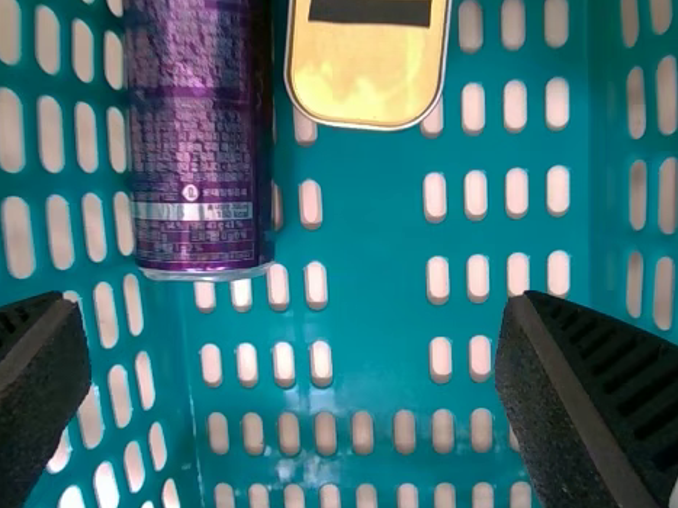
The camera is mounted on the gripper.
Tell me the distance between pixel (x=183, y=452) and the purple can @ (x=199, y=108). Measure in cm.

16.3

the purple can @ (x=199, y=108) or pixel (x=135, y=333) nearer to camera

purple can @ (x=199, y=108)

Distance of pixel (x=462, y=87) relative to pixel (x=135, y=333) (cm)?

17.4

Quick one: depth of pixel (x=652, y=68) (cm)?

20.0

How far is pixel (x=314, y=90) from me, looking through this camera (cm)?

20.5

